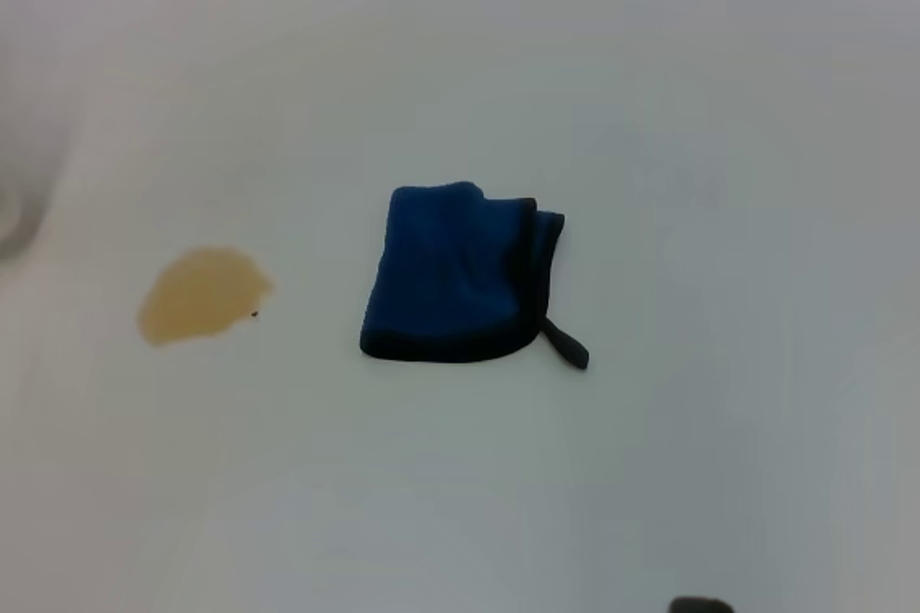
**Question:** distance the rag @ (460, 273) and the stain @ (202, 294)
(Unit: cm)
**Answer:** Approximately 15.8 centimetres.

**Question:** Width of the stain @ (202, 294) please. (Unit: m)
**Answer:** It measures about 0.079 metres.

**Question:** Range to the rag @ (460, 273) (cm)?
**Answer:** Somewhere near 58.8 centimetres.

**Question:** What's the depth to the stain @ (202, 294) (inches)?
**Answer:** About 23.7 inches from the camera.

